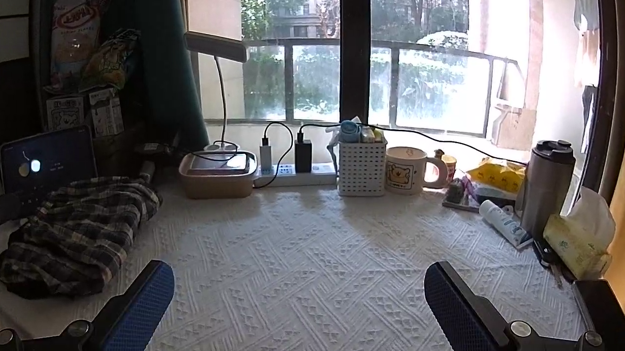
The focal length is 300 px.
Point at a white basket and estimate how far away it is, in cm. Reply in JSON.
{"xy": [363, 161], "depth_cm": 59.7}
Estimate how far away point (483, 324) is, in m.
0.065
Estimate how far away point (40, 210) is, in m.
0.400
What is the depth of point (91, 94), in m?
0.565
